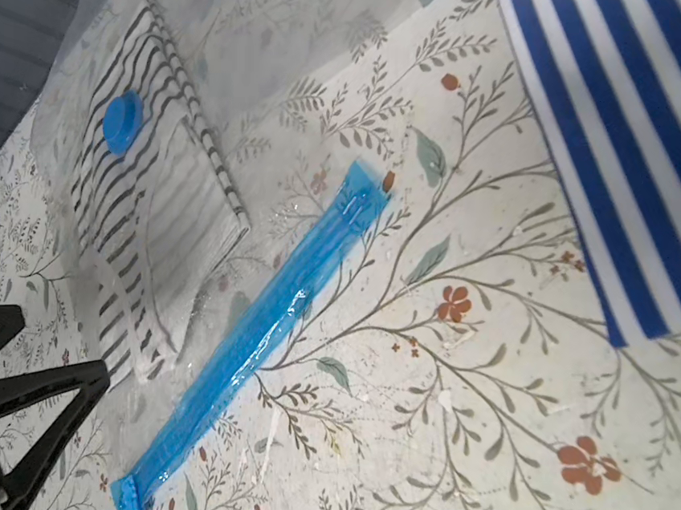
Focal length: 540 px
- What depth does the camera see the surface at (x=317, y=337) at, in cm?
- Somewhere near 29.1cm.
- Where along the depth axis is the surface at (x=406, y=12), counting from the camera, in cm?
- Around 28.6cm.
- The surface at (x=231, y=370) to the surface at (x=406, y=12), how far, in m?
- Estimated: 0.211m.
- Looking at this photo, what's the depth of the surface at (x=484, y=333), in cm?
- About 23.1cm from the camera.
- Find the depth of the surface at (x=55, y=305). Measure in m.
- 0.530m or so.
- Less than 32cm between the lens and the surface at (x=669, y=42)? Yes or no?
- yes
